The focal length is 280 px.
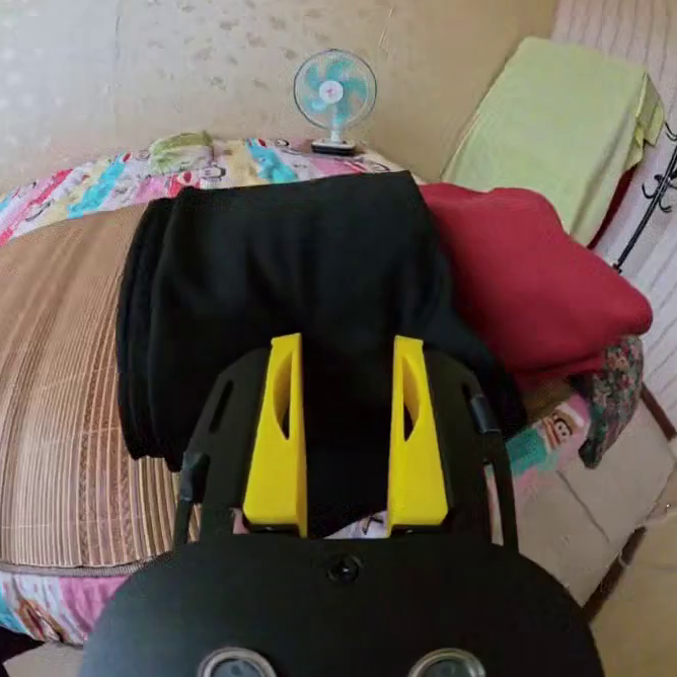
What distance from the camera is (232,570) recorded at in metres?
0.041

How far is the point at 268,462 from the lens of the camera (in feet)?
0.228

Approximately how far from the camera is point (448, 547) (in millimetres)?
44

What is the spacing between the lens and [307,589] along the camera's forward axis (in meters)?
0.039

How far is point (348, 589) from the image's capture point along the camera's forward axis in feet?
0.128

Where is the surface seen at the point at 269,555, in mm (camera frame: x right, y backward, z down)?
(-14, -44, 42)

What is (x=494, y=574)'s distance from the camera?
0.126 ft

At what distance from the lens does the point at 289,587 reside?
0.039m

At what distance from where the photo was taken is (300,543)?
0.153ft

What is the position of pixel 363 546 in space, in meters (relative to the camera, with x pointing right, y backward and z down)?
(0.005, -0.046, 0.040)

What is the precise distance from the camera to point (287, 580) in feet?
0.132
